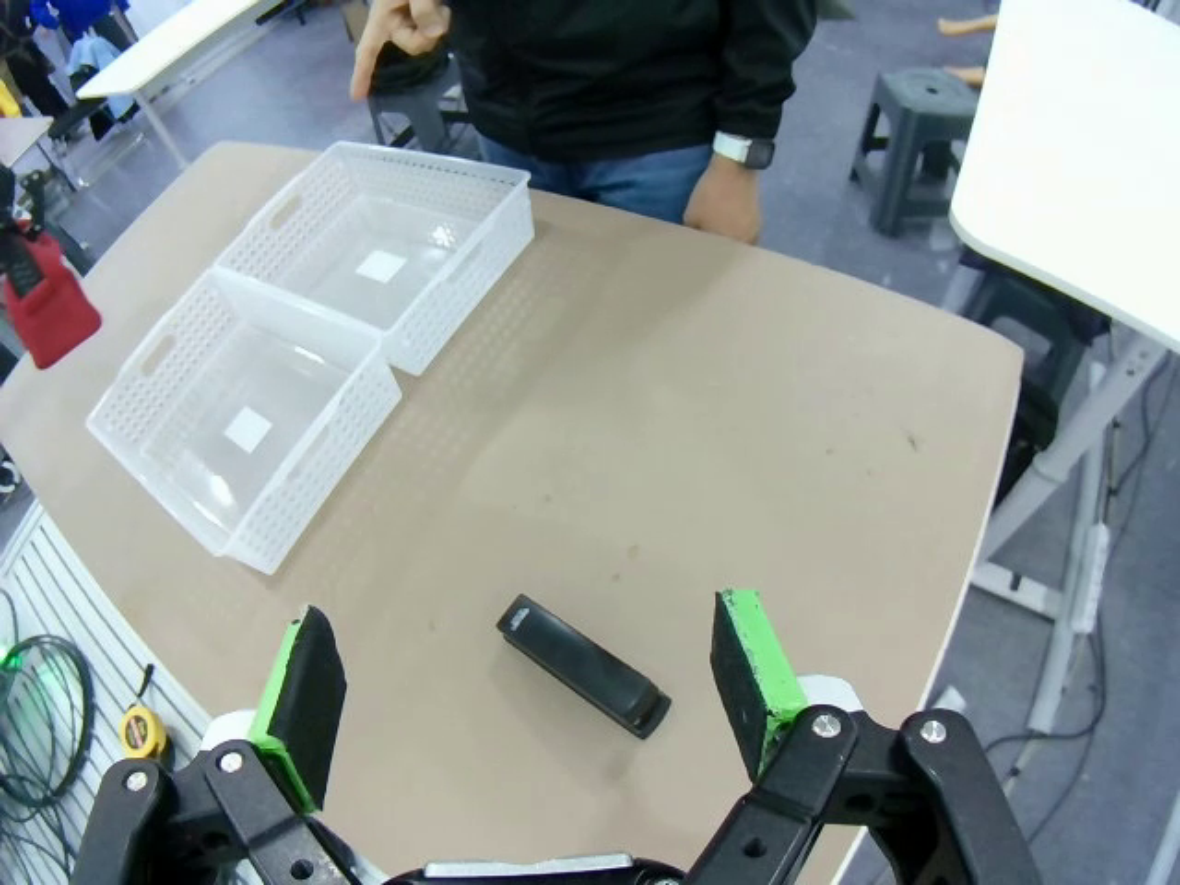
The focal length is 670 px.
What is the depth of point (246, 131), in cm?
270.0
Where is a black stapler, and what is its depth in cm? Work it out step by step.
Position in the image: (581, 664)
Opposite edges: (506, 610), (660, 720)
Size in pixels = sqrt((660 - 506)^2 + (720 - 610)^2) = 189 px
Physical size: about 11.9 cm
Depth = focal length * physical size / size in pixels = 670 * 11.9 / 189 = 42.2 cm
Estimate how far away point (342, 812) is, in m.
0.398
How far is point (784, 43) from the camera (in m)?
0.506
